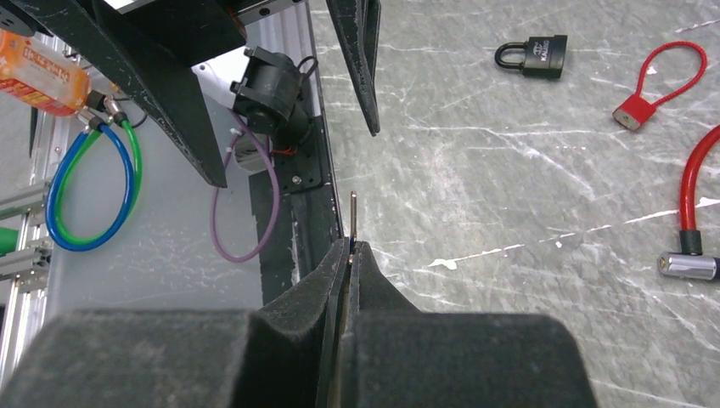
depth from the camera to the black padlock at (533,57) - 484 millimeters
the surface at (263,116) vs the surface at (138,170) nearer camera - the surface at (263,116)
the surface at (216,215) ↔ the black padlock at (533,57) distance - 501 millimeters
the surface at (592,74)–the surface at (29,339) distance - 922 millimeters
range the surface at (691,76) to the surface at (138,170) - 806 millimeters
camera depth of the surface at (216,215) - 555 millimeters
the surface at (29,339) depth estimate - 578 millimeters
